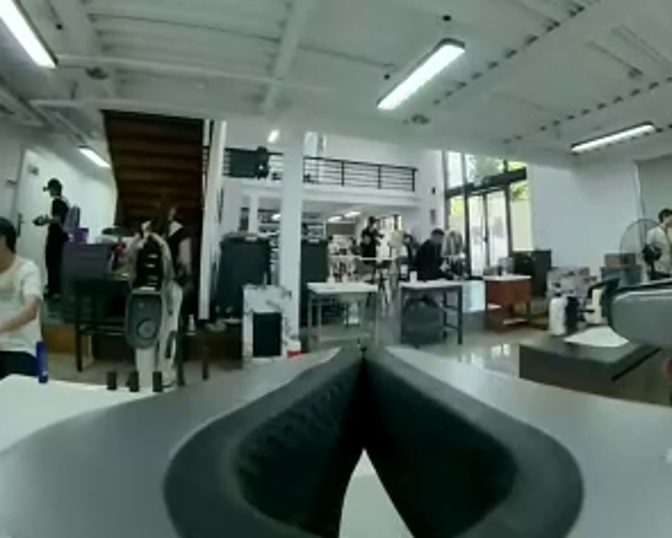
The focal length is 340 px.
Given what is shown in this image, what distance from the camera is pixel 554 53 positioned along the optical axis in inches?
75.99

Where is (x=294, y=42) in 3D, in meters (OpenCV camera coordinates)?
(-0.322, -1.577, 2.074)

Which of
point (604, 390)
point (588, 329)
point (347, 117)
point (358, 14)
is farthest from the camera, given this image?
point (347, 117)

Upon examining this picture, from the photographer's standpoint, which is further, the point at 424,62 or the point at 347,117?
the point at 347,117

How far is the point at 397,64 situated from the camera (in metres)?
2.61

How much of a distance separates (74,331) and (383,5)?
12.628 ft

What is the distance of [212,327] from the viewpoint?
11.561 ft

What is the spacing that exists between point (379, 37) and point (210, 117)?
1.99 metres

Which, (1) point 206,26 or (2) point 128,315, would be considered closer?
(1) point 206,26

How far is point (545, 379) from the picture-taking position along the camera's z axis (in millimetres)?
1344

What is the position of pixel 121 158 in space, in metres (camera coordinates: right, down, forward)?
(-2.667, -1.225, 3.757)

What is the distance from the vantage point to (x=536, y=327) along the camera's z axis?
458.0 cm

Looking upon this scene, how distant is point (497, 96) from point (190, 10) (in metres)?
3.08

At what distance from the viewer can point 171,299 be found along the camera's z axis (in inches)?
103.87

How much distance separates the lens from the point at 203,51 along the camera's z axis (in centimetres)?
242.1

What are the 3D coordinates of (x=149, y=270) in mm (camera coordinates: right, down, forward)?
(-1397, 57, 2489)

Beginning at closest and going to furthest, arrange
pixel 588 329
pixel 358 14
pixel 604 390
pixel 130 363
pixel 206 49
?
1. pixel 604 390
2. pixel 588 329
3. pixel 358 14
4. pixel 206 49
5. pixel 130 363

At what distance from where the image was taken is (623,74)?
2308mm

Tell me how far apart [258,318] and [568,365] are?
2521 millimetres

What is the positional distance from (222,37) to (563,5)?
8.452ft

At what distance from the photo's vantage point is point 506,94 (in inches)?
119.55

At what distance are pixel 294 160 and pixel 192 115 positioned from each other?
3.948ft

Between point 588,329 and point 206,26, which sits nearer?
point 588,329
